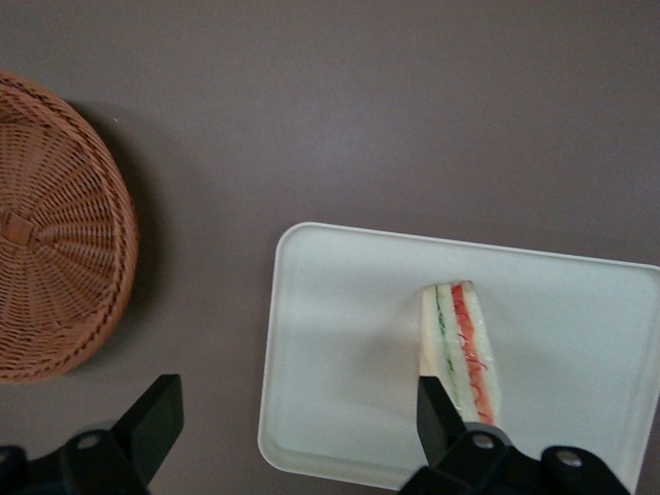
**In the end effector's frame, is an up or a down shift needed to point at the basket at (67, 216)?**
Up.

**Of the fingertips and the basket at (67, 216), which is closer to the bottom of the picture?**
The fingertips.

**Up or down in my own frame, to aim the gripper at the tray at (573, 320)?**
Down.

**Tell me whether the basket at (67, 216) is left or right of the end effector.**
Left.

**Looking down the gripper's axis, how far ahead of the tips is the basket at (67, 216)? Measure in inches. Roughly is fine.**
10in.

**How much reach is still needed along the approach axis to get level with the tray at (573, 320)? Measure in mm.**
210mm.

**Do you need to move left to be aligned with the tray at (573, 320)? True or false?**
False.

